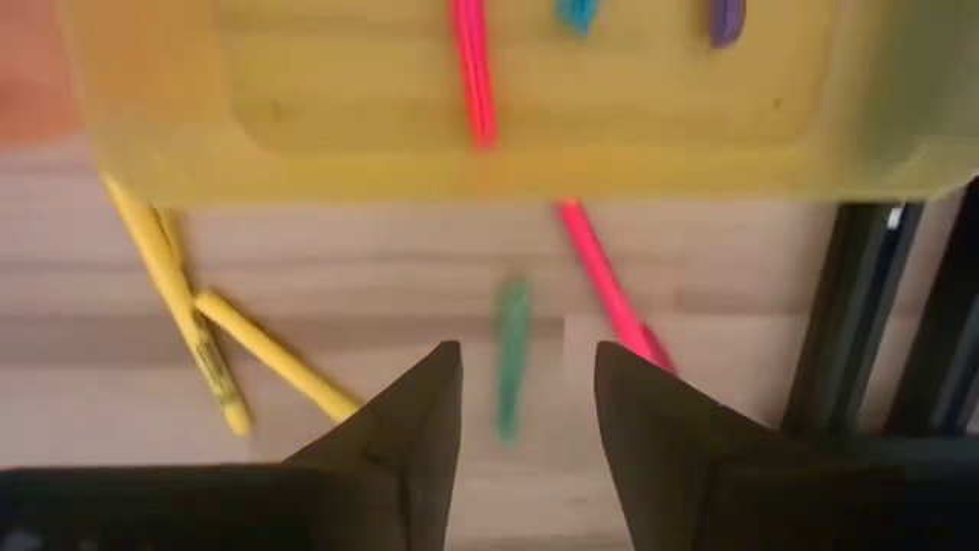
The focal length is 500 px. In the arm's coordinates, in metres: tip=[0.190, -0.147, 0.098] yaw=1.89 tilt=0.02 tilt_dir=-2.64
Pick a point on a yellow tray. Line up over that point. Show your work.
Yellow tray: at (263, 100)
Spot straight below the gripper: (509, 234)
Gap right in the image: about -0.098 m
Gap up in the image: about 0.054 m
Image right, in the arm's axes = (cos(yaw), sin(yaw)) = (cos(1.89), sin(1.89)) = (-0.314, 0.949)
Image up, in the arm's axes = (-sin(yaw), cos(yaw)) = (-0.949, -0.314)
Move = gap right * image right + gap up * image up = -0.098 * (-0.314, 0.949) + 0.054 * (-0.949, -0.314) = (-0.020, -0.110) m
New position = tip + move = (0.190, -0.147) + (-0.020, -0.110) = (0.170, -0.257) m
Length of the move = sqrt((-0.020)^2 + (-0.110)^2) = 0.112 m
Lined up already (within 0.02 m)? 0.112 >= 0.02, so no
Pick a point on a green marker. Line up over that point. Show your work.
Green marker: at (514, 293)
Spot straight below the gripper: (509, 234)
Gap right in the image: about 0.003 m
Gap up in the image: about -0.027 m
Image right, in the arm's axes = (cos(yaw), sin(yaw)) = (cos(1.89), sin(1.89)) = (-0.314, 0.949)
Image up, in the arm's axes = (-sin(yaw), cos(yaw)) = (-0.949, -0.314)
Move = gap right * image right + gap up * image up = 0.003 * (-0.314, 0.949) + (-0.027) * (-0.949, -0.314) = (0.025, 0.011) m
New position = tip + move = (0.190, -0.147) + (0.025, 0.011) = (0.215, -0.136) m
Length of the move = sqrt(0.025^2 + 0.011^2) = 0.027 m
Lined up already (within 0.02 m)? 0.027 >= 0.02, so no
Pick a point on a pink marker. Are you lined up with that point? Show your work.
Pink marker: at (637, 337)
Spot straight below the gripper: (509, 234)
Gap right in the image: about 0.059 m
Gap up in the image: about -0.047 m
Image right, in the arm's axes = (cos(yaw), sin(yaw)) = (cos(1.89), sin(1.89)) = (-0.314, 0.949)
Image up, in the arm's axes = (-sin(yaw), cos(yaw)) = (-0.949, -0.314)
Move = gap right * image right + gap up * image up = 0.059 * (-0.314, 0.949) + (-0.047) * (-0.949, -0.314) = (0.026, 0.071) m
New position = tip + move = (0.190, -0.147) + (0.026, 0.071) = (0.216, -0.076) m
Length of the move = sqrt(0.026^2 + 0.071^2) = 0.076 m
Lined up (within 0.02 m)? 0.076 >= 0.02, so no
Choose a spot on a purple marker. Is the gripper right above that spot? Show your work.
Purple marker: at (728, 23)
Spot straight below the gripper: (509, 234)
Gap right in the image: about 0.080 m
Gap up in the image: about 0.082 m
Image right, in the arm's axes = (cos(yaw), sin(yaw)) = (cos(1.89), sin(1.89)) = (-0.314, 0.949)
Image up, in the arm's axes = (-sin(yaw), cos(yaw)) = (-0.949, -0.314)
Move = gap right * image right + gap up * image up = 0.080 * (-0.314, 0.949) + 0.082 * (-0.949, -0.314) = (-0.103, 0.050) m
New position = tip + move = (0.190, -0.147) + (-0.103, 0.050) = (0.087, -0.097) m
Length of the move = sqrt((-0.103)^2 + 0.050^2) = 0.114 m
Lined up (within 0.02 m)? 0.114 >= 0.02, so no
